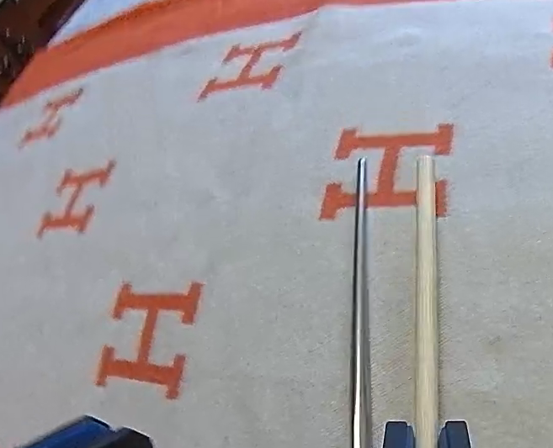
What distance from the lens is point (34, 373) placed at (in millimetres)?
211

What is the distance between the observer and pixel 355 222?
178 millimetres

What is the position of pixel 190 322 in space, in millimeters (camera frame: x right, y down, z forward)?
(-32, 34, 184)

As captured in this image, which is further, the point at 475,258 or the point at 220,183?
the point at 220,183

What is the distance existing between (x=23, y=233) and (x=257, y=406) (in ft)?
0.65

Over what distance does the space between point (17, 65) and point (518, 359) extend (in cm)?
66.0

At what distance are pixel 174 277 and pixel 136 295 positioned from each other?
0.02 meters

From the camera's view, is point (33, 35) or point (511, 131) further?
point (33, 35)

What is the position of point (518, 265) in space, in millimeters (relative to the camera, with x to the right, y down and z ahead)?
(73, 11, 143)

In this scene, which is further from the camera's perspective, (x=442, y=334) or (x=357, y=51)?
(x=357, y=51)

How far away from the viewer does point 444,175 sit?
0.17 m

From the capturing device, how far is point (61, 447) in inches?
5.07

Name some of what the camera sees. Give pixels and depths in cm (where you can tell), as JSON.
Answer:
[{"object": "metal chopstick", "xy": [361, 293], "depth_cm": 16.0}, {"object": "wooden chopstick", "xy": [424, 285]}]

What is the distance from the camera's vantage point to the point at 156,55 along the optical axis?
326 millimetres

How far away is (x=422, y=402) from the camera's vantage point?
0.392ft

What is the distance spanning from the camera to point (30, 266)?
0.26m

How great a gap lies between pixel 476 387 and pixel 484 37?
6.31 inches

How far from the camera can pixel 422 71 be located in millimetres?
212
